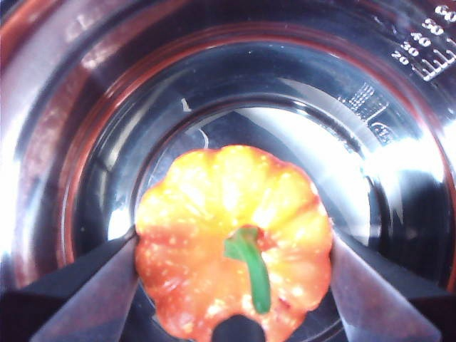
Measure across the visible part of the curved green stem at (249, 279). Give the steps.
Real size: about 2.5 cm
Opposite edges: (238, 228), (257, 313)
Size in the image = sqrt((257 - 238)^2 + (313 - 228)^2) = 87 px
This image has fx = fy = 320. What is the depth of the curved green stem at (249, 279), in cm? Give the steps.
Depth = focal length * real size / size in the image = 320 * 2.5 / 87 = 9.2 cm
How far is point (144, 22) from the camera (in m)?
0.131
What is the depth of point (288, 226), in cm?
10.8
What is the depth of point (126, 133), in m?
0.166
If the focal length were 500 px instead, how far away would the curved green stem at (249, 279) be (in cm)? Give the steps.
Depth = focal length * real size / size in the image = 500 * 2.5 / 87 = 14.4 cm
